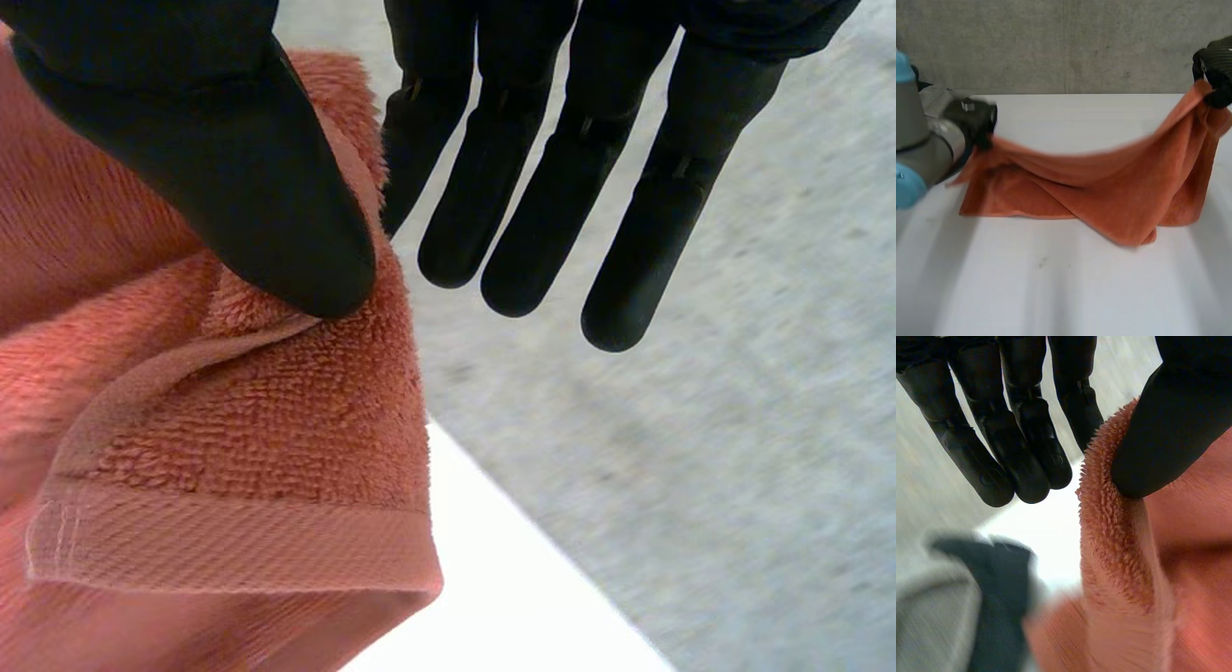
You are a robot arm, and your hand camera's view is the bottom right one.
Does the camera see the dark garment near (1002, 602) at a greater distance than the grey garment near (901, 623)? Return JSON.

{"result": true}

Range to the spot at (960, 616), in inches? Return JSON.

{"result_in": 9.9}

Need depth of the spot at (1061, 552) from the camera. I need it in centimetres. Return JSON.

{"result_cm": 38.4}

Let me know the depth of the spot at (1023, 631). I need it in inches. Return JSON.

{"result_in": 9.9}

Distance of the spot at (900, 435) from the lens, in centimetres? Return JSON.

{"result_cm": 49.6}

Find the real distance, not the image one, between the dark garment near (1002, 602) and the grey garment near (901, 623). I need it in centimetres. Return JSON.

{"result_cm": 8.6}

